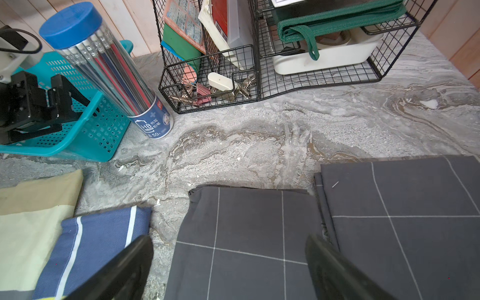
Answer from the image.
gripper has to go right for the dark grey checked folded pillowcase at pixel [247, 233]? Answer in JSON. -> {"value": true}
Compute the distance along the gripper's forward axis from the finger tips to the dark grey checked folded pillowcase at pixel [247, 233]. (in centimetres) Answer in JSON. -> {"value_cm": 9.1}
